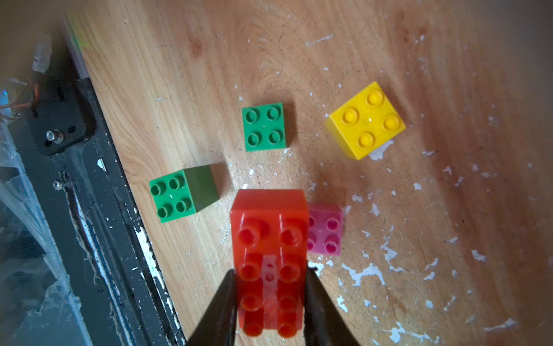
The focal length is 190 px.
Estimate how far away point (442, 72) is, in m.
0.138
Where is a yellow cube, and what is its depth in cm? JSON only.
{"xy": [365, 123], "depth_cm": 11.6}
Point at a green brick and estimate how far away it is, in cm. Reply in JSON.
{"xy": [183, 191], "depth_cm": 14.5}
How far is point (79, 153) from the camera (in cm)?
20.3
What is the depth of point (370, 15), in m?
0.143
